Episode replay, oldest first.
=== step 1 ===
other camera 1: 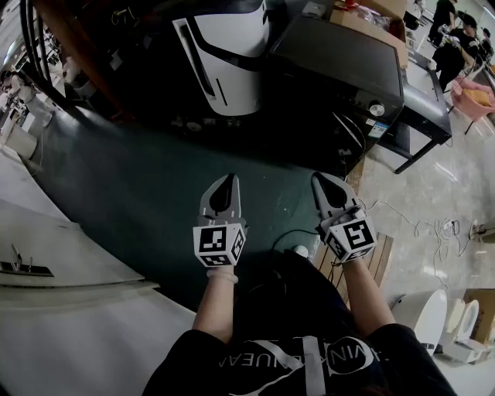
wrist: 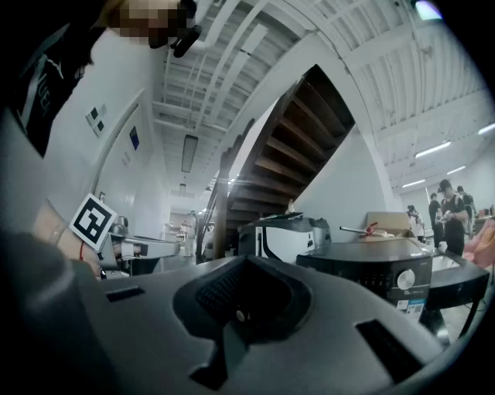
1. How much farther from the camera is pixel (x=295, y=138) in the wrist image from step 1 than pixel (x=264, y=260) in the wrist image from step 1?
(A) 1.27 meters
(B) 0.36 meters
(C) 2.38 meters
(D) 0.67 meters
A
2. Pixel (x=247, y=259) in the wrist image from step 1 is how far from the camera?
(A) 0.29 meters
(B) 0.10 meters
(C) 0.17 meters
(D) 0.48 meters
B
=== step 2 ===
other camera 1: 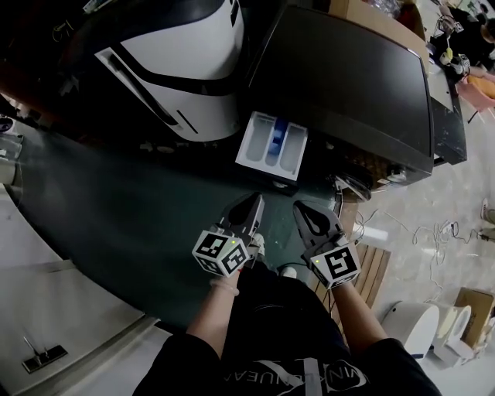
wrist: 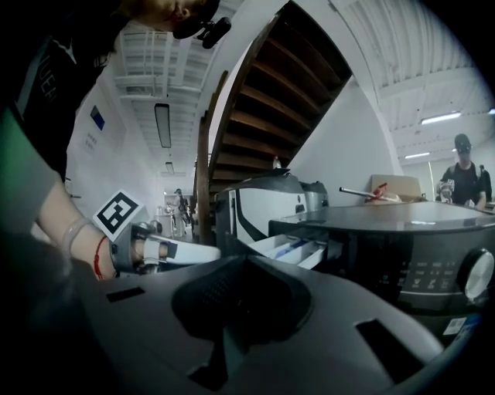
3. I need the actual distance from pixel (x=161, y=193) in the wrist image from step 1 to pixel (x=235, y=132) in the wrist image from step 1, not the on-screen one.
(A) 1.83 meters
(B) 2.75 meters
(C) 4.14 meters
B
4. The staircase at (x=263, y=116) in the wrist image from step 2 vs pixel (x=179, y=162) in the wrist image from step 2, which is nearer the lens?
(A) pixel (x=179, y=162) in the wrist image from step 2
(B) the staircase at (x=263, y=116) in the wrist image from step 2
B
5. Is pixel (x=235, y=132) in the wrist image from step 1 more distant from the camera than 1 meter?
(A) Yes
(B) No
A
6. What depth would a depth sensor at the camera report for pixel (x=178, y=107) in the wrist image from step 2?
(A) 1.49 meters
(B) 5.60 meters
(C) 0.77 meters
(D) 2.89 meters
A
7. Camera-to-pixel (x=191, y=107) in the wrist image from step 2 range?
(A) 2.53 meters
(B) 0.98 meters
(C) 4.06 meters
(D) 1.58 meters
D
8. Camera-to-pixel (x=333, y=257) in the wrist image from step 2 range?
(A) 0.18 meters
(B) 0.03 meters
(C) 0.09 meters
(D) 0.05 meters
A
